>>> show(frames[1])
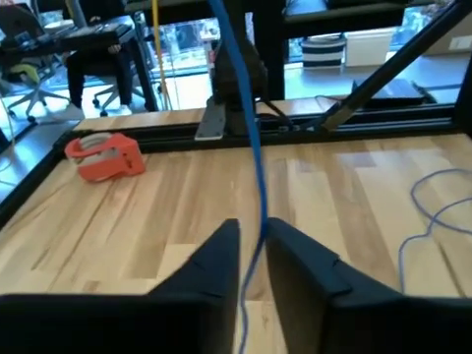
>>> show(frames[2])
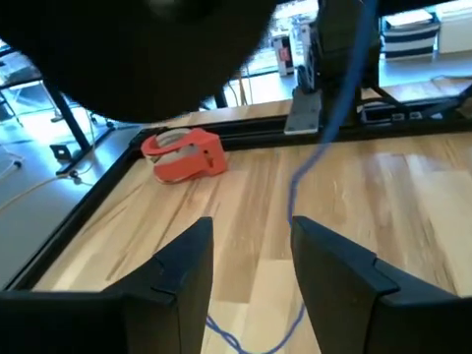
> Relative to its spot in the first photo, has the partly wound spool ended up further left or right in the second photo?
right
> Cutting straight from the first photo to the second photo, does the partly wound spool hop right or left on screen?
right
